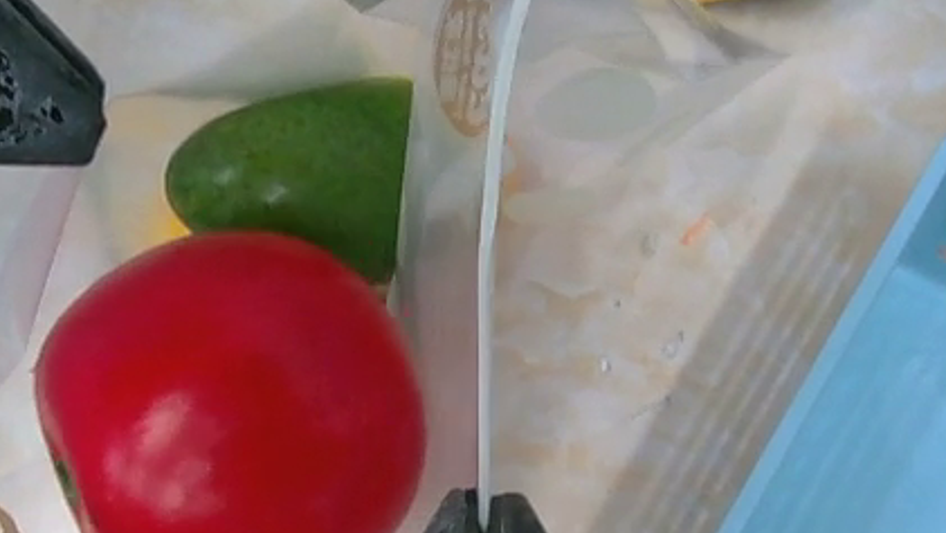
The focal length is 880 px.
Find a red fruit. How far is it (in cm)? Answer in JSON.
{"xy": [230, 401], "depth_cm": 16.3}
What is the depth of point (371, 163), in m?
0.23
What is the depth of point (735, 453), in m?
0.30
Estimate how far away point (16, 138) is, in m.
0.13
